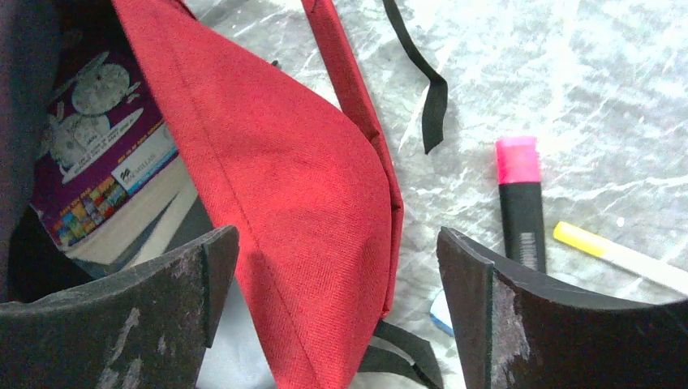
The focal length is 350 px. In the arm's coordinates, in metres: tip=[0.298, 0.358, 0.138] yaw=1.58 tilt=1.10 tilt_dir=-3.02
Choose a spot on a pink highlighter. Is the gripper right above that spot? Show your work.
Pink highlighter: pixel (519, 203)
Spot straight below the gripper: (346, 240)
Offset right in the picture ≈ 0.100 m
Offset up in the picture ≈ 0.031 m
Picture right, in the arm's axes = (cos(yaw), sin(yaw)) = (cos(1.58), sin(1.58)) = (-0.009, 1.000)
Picture up, in the arm's axes = (-sin(yaw), cos(yaw)) = (-1.000, -0.009)
Move = offset right · picture right + offset up · picture up = 0.100 · (-0.009, 1.000) + 0.031 · (-1.000, -0.009) = (-0.032, 0.100) m
New position = tip + move = (0.298, 0.358) + (-0.032, 0.100) = (0.266, 0.458) m
Distance to move = √((-0.032)² + 0.100²) = 0.105 m
Lined up (within 0.02 m)? 0.105 ≥ 0.02, so no
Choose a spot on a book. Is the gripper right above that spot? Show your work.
Book: pixel (96, 146)
Spot straight below the gripper: (346, 240)
Offset right in the picture ≈ -0.201 m
Offset up in the picture ≈ 0.076 m
Picture right, in the arm's axes = (cos(yaw), sin(yaw)) = (cos(1.58), sin(1.58)) = (-0.009, 1.000)
Picture up, in the arm's axes = (-sin(yaw), cos(yaw)) = (-1.000, -0.009)
Move = offset right · picture right + offset up · picture up = -0.201 · (-0.009, 1.000) + 0.076 · (-1.000, -0.009) = (-0.074, -0.202) m
New position = tip + move = (0.298, 0.358) + (-0.074, -0.202) = (0.224, 0.156) m
Distance to move = √((-0.074)² + (-0.202)²) = 0.215 m
Lined up (within 0.02 m)? 0.215 ≥ 0.02, so no
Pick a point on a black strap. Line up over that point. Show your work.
Black strap: pixel (435, 97)
Spot straight below the gripper: (346, 240)
Offset right in the picture ≈ 0.049 m
Offset up in the picture ≈ 0.116 m
Picture right, in the arm's axes = (cos(yaw), sin(yaw)) = (cos(1.58), sin(1.58)) = (-0.009, 1.000)
Picture up, in the arm's axes = (-sin(yaw), cos(yaw)) = (-1.000, -0.009)
Move = offset right · picture right + offset up · picture up = 0.049 · (-0.009, 1.000) + 0.116 · (-1.000, -0.009) = (-0.116, 0.048) m
New position = tip + move = (0.298, 0.358) + (-0.116, 0.048) = (0.182, 0.406) m
Distance to move = √((-0.116)² + 0.048²) = 0.126 m
Lined up before moving (within 0.02 m)? 0.126 ≥ 0.02, so no
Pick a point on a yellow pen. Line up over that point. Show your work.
Yellow pen: pixel (616, 258)
Spot straight below the gripper: (346, 240)
Offset right in the picture ≈ 0.160 m
Offset up in the picture ≈ -0.006 m
Picture right, in the arm's axes = (cos(yaw), sin(yaw)) = (cos(1.58), sin(1.58)) = (-0.009, 1.000)
Picture up, in the arm's axes = (-sin(yaw), cos(yaw)) = (-1.000, -0.009)
Move = offset right · picture right + offset up · picture up = 0.160 · (-0.009, 1.000) + (-0.006) · (-1.000, -0.009) = (0.005, 0.160) m
New position = tip + move = (0.298, 0.358) + (0.005, 0.160) = (0.303, 0.518) m
Distance to move = √(0.005² + 0.160²) = 0.160 m
Lined up before moving (within 0.02 m)? 0.160 ≥ 0.02, so no
